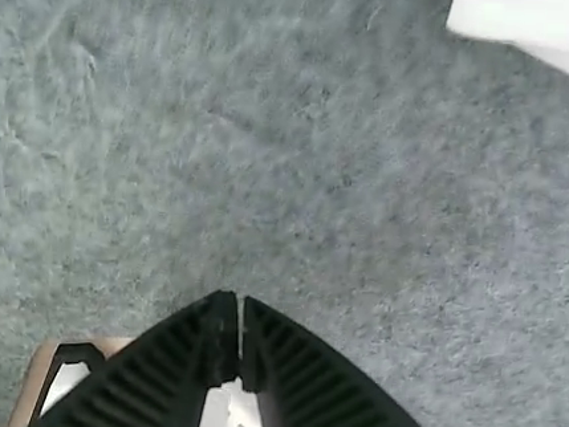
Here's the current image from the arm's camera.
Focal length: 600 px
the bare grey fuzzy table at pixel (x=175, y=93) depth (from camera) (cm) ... 19
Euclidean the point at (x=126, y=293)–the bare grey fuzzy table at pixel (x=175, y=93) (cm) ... 8
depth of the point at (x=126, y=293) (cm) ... 22
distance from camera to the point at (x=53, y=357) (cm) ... 24
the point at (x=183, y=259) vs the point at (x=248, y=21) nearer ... point at (x=248, y=21)
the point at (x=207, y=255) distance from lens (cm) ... 21
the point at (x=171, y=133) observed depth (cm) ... 20
